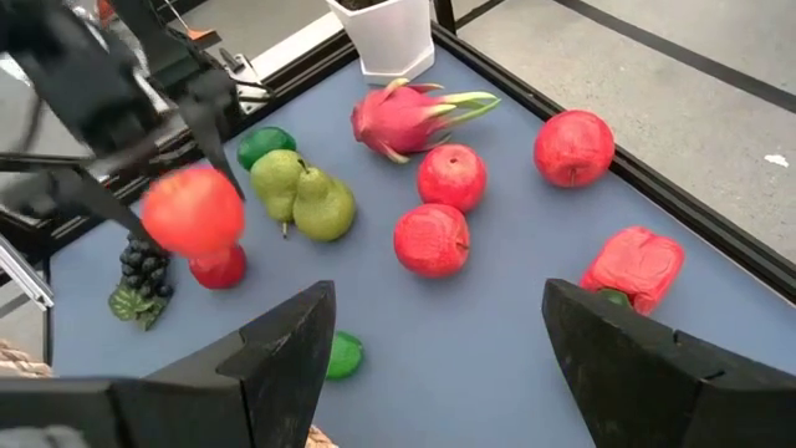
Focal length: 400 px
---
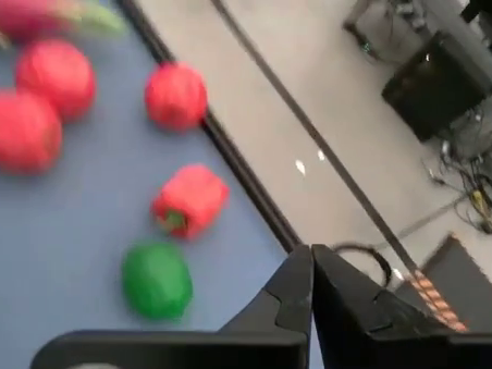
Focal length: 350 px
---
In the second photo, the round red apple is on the left.
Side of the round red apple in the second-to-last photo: right.
